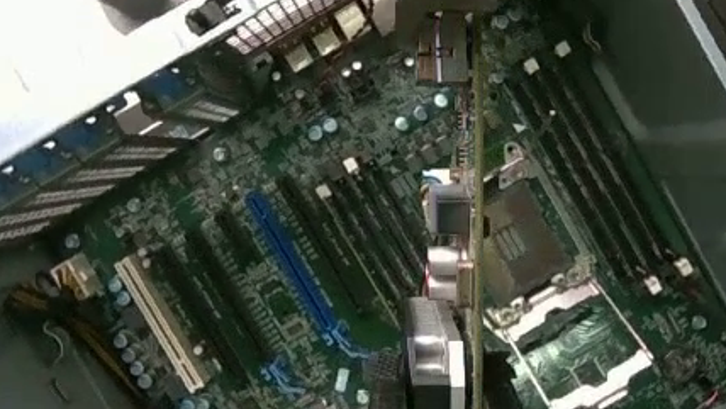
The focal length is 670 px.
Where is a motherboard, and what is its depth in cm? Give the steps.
Pixel: (250, 274)
Opposite edges: (111, 341), (654, 188)
Size in the image = √((654 - 111)² + (341 - 188)²) = 564 px
Real size ≈ 33.2 cm
Depth = focal length · real size / size in the image = 670 · 33.2 / 564 = 39.4 cm
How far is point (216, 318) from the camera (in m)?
0.392
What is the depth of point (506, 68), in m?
0.392
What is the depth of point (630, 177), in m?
0.394
